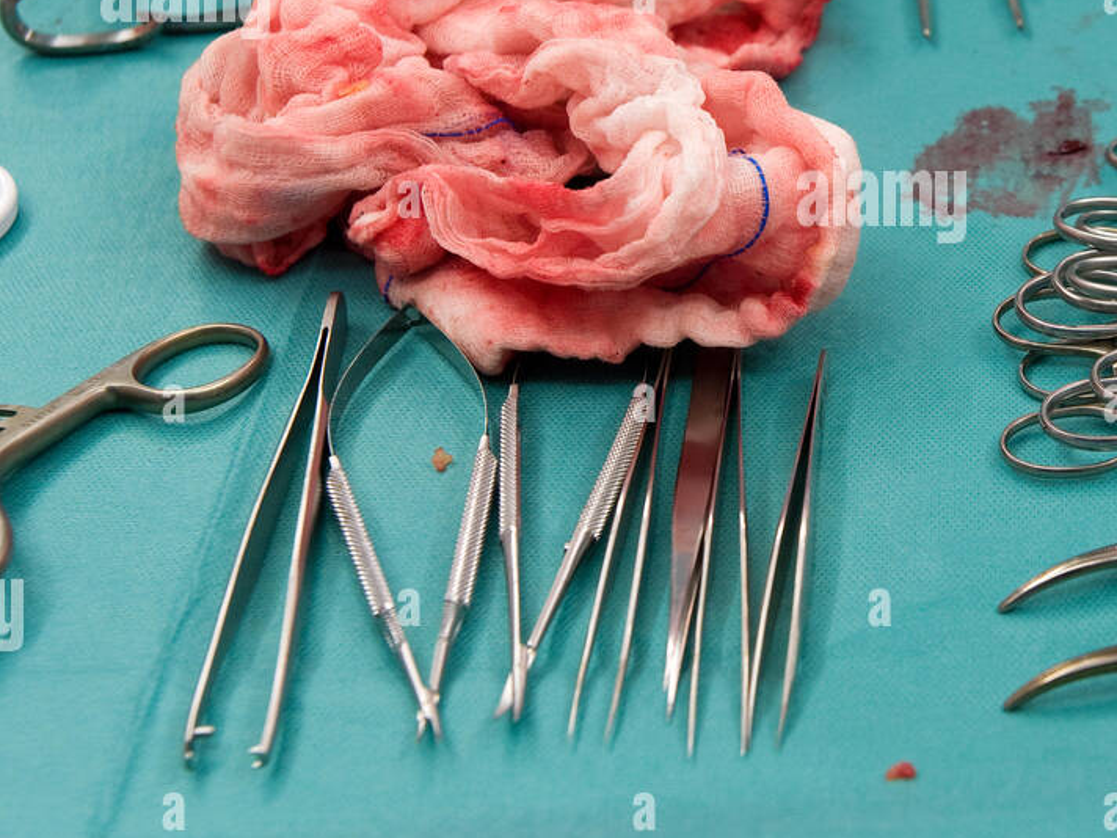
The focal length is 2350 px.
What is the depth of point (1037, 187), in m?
0.615
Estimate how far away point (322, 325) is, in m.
0.569
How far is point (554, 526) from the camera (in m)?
0.533
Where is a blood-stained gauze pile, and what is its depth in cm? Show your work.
Pixel: (542, 134)
Endpoints: (174, 127), (847, 140)
Size in the image = sqrt((847 - 174)^2 + (140 - 127)^2) = 673 px
Actual size ≈ 16.5 cm
Distance = focal length * actual size / size in the image = 2350 * 16.5 / 673 = 57.6 cm
